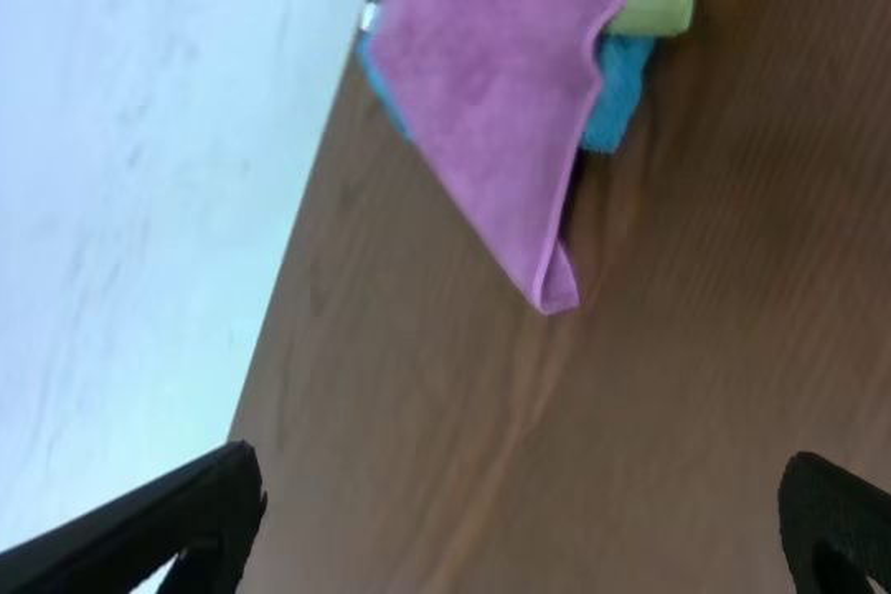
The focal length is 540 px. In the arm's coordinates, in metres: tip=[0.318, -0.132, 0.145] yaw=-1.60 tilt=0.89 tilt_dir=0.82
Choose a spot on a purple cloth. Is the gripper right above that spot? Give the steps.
Purple cloth: at (485, 65)
Spot straight below the gripper: (791, 419)
Offset right in the picture: about -0.140 m
Offset up in the picture: about 0.186 m
Picture right, in the arm's axes = (cos(yaw), sin(yaw)) = (cos(-1.60), sin(-1.60)) = (-0.029, -1.000)
Picture up, in the arm's axes = (-sin(yaw), cos(yaw)) = (1.000, -0.029)
Move = offset right * picture right + offset up * picture up = -0.140 * (-0.029, -1.000) + 0.186 * (1.000, -0.029) = (0.190, 0.135) m
Target = tip + move = (0.318, -0.132) + (0.190, 0.135) = (0.508, 0.003) m
Length of the move = sqrt(0.190^2 + 0.135^2) = 0.233 m
Lined up (within 0.02 m)? 0.233 >= 0.02, so no
